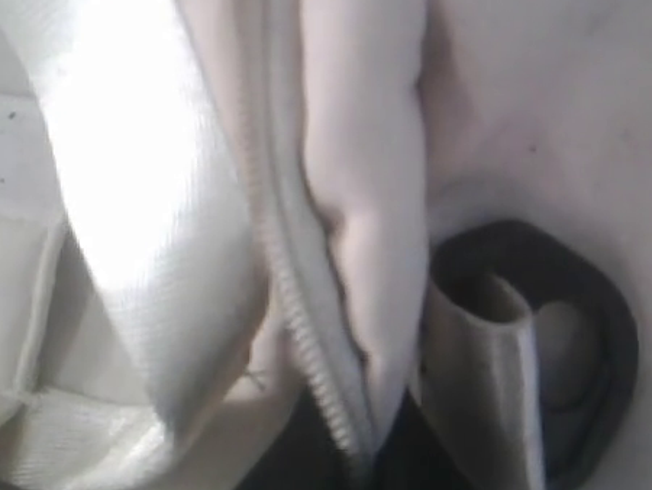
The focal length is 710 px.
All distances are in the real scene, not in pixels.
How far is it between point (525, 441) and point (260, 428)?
2.12 inches

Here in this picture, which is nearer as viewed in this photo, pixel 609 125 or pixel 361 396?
pixel 361 396

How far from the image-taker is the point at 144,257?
113mm

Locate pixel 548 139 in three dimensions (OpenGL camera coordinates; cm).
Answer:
(4.2, 2.0, -13.4)

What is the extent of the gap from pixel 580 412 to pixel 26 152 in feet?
0.434

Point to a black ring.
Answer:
(599, 360)

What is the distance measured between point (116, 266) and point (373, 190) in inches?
1.69

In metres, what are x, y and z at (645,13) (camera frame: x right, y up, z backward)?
(0.059, 0.043, -0.131)

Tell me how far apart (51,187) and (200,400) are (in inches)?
2.86

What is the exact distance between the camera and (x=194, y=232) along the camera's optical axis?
4.39 inches

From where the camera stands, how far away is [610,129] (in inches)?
5.25

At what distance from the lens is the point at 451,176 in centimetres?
13.2

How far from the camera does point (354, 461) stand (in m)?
0.095

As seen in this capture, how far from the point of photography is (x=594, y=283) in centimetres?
13.0

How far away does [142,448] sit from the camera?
144mm

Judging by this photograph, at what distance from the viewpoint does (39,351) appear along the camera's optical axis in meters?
0.165

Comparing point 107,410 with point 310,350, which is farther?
point 107,410
